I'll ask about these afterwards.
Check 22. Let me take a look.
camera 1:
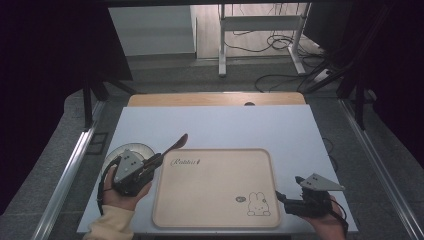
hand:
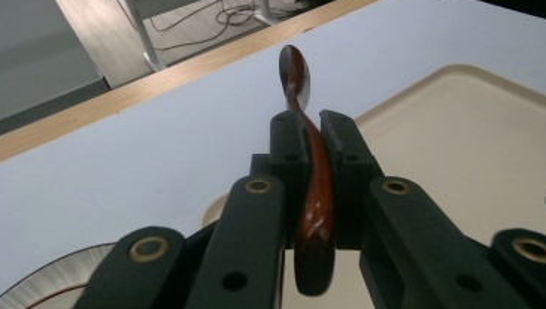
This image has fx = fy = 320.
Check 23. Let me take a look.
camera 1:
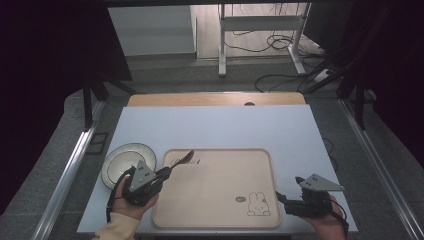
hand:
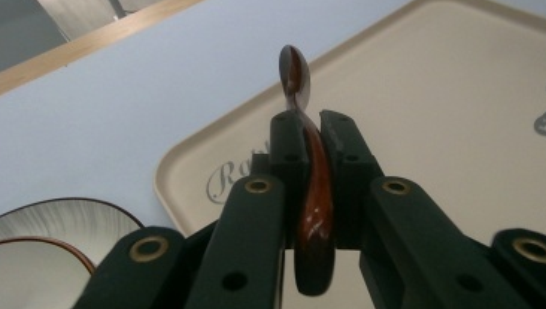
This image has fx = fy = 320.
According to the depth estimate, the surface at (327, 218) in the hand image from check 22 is 0.08 meters from the camera.
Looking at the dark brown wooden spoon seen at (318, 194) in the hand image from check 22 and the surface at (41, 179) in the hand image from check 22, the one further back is the surface at (41, 179) in the hand image from check 22.
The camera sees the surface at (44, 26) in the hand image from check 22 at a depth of 1.43 meters.
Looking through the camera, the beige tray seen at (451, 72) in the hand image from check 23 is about 0.29 meters away.
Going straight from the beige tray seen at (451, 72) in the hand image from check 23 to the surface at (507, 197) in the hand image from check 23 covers 0.13 meters.
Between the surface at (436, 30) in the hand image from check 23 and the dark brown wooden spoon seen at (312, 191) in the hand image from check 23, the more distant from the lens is the surface at (436, 30) in the hand image from check 23.
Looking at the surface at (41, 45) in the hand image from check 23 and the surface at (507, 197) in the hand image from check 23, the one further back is the surface at (41, 45) in the hand image from check 23.
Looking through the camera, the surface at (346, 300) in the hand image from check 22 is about 0.23 meters away.
